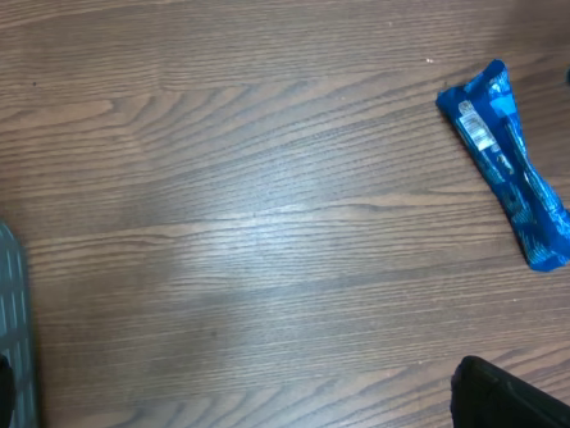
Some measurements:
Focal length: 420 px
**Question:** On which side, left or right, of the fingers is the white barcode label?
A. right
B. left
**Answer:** A

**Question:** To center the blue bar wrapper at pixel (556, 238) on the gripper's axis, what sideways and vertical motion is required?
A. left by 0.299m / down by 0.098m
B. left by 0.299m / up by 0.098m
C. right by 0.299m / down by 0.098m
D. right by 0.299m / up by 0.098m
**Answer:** C

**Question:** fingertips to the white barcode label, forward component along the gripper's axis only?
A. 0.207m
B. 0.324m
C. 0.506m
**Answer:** B

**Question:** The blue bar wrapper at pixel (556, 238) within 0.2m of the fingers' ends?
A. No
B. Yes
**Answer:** A

